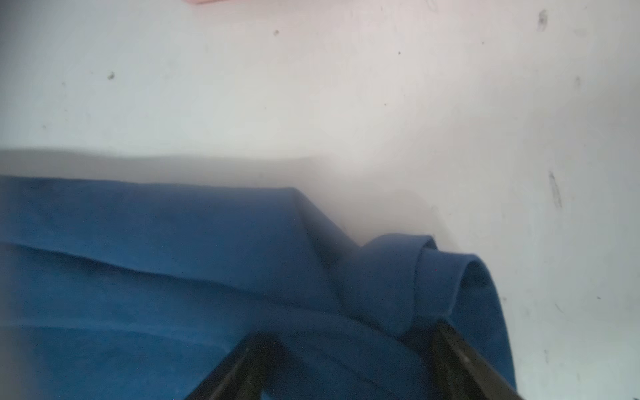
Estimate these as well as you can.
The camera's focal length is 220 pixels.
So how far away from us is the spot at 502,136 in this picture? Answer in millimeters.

108

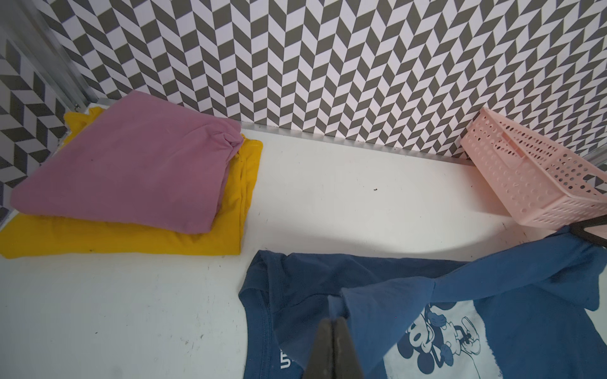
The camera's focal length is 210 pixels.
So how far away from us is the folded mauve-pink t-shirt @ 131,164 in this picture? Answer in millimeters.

269

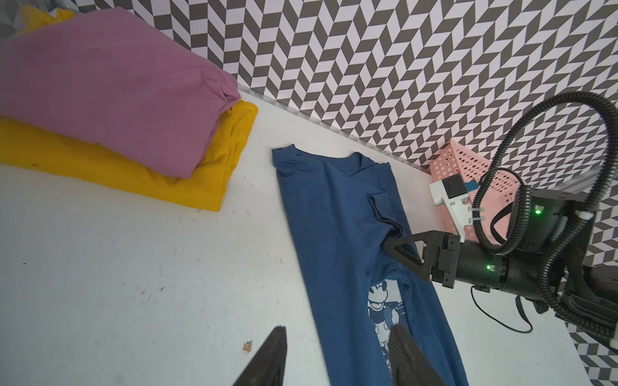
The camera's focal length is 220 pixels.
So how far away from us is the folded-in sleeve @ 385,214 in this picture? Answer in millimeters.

422

